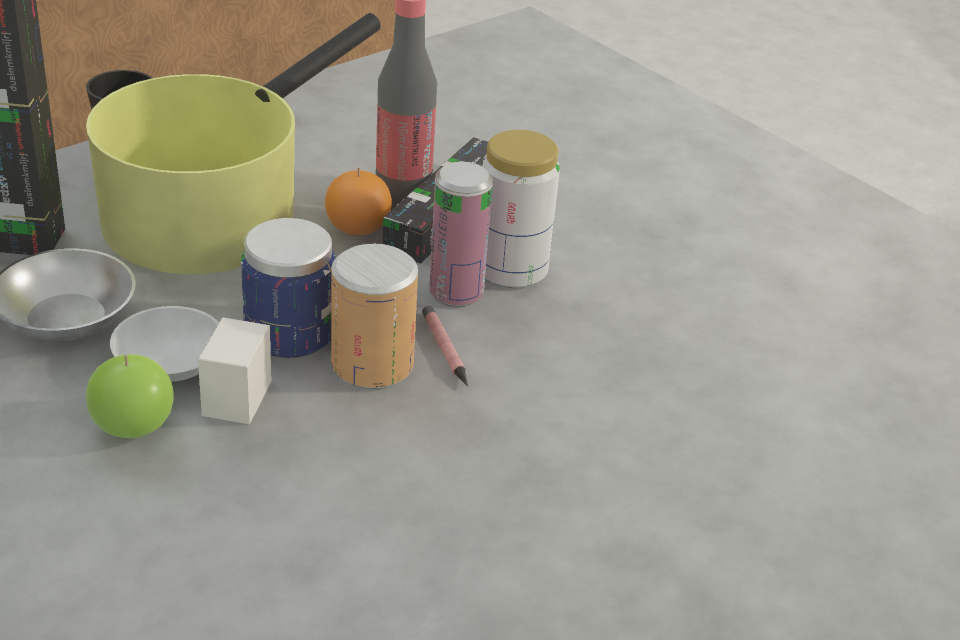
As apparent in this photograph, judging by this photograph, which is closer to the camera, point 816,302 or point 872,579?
point 872,579

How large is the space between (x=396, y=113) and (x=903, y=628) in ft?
2.276

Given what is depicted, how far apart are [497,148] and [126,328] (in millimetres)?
377

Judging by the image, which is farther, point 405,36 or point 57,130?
point 57,130

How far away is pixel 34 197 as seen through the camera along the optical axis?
1.344 m

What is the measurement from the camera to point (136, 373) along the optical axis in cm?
114.9

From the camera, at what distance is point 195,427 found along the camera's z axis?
1197 millimetres

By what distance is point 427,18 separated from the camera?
3747mm

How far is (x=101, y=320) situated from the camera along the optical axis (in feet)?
4.099

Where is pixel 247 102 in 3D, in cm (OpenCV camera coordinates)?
(-24.1, -22.5, 147.0)

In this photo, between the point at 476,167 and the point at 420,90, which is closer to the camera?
the point at 476,167

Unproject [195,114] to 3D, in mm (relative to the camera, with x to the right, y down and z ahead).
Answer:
(-298, -216, 1487)

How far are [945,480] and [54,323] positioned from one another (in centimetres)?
79.9

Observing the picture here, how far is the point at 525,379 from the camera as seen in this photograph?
127.8 cm

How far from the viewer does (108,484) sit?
1135 millimetres

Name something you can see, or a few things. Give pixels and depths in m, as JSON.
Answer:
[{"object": "jar", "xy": [521, 206], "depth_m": 1.330}, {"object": "pot", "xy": [200, 139], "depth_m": 1.504}]

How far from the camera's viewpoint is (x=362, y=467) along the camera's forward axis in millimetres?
1170

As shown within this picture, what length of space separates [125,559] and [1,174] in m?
0.449
